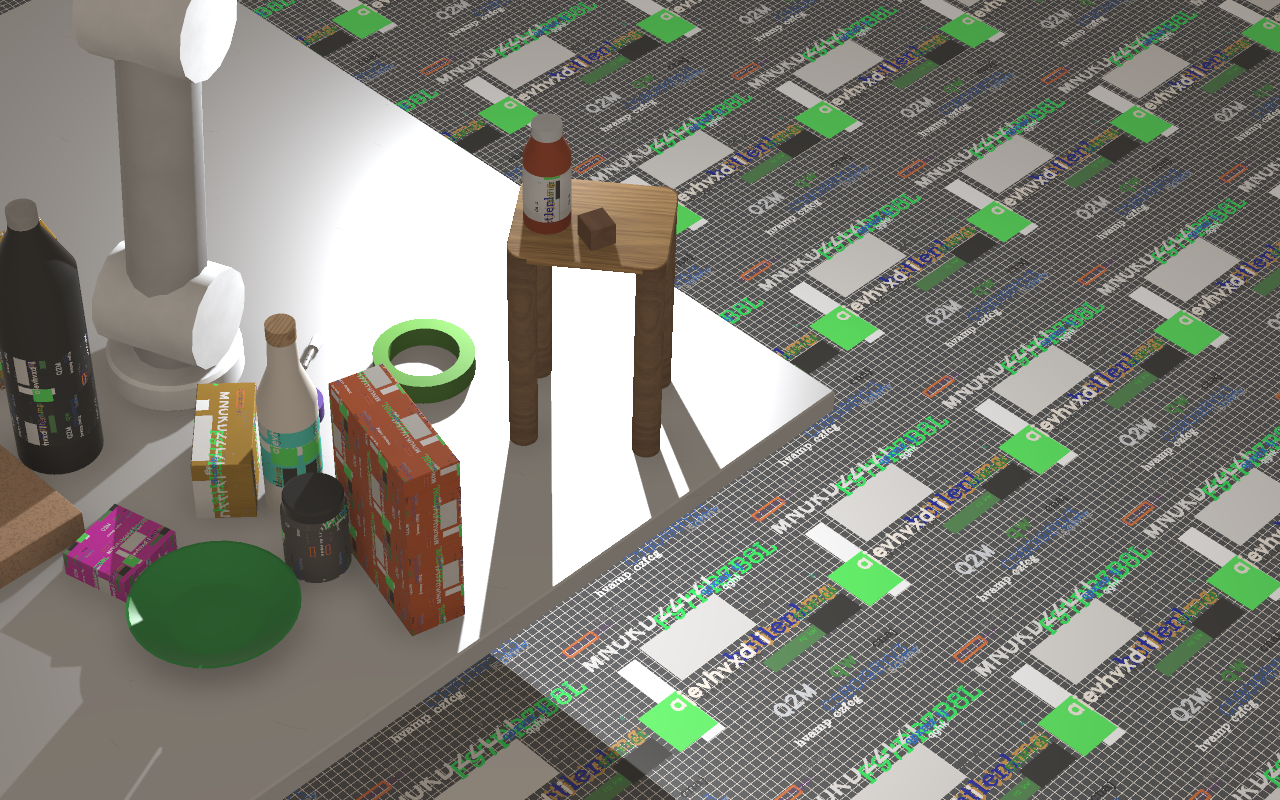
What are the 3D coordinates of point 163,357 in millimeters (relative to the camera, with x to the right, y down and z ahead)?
(-494, -44, 2869)

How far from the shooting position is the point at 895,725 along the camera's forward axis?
136.54 inches

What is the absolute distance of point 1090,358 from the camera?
156.91 inches

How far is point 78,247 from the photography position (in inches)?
121.12

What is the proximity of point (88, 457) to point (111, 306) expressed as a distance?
0.157m

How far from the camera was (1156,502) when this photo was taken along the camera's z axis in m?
3.771

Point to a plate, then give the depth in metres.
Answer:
[213,604], 2.678 metres

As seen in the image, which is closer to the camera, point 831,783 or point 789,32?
point 831,783

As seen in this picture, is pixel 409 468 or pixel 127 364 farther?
pixel 127 364

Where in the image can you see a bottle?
[286,412]

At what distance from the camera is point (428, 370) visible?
293.8cm

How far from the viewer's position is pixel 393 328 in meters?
2.950

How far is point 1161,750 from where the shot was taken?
3.447 m

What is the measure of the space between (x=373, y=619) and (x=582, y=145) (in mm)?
1775

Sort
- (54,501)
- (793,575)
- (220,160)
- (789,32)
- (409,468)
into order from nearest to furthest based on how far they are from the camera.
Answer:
(409,468) → (54,501) → (220,160) → (793,575) → (789,32)

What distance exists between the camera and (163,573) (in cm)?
268.8

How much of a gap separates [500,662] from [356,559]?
0.827 meters

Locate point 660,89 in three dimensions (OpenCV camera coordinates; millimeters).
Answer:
(33, -499, 4444)

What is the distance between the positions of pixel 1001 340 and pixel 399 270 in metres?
1.239
